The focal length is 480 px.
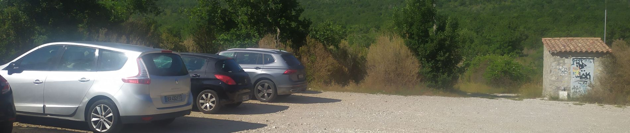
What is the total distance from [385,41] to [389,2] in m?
45.0

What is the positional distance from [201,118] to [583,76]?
15.1 meters

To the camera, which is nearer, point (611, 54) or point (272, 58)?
point (272, 58)

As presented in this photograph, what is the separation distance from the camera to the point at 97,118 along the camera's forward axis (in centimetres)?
725

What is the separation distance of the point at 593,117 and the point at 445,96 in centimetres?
724

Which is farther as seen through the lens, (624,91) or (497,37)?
(497,37)

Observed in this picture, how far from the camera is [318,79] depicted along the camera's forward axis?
65.2 feet

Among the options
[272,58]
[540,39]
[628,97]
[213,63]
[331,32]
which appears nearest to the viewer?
[213,63]

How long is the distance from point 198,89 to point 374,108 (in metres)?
4.58

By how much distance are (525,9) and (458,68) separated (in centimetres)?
4538

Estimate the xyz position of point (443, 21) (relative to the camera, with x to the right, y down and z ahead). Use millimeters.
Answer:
(5567, -1952, 20781)

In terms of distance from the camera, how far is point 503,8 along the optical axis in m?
61.2

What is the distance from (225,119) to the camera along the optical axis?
9.78 m

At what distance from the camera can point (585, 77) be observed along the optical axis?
18.2 metres

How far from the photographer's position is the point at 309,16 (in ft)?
167

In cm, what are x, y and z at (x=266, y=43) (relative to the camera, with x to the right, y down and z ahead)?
(-204, -98, 2025)

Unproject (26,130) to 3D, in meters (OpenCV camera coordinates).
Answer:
(-4.69, 1.04, 7.77)

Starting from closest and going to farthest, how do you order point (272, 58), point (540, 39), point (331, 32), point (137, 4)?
point (272, 58), point (331, 32), point (137, 4), point (540, 39)

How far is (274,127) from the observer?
28.9ft

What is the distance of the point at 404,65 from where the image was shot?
20156 mm

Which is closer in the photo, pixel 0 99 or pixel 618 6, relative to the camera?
pixel 0 99

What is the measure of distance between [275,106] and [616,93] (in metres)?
12.6

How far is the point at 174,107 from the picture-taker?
7707 mm
